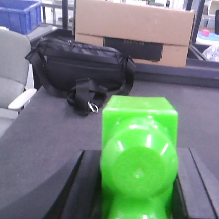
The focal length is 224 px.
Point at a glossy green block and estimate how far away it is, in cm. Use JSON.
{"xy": [138, 132], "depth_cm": 7.9}
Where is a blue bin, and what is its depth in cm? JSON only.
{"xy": [14, 15], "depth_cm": 131.7}
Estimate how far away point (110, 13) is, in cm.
83.9
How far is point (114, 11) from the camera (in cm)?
83.7
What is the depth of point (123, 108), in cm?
9.2
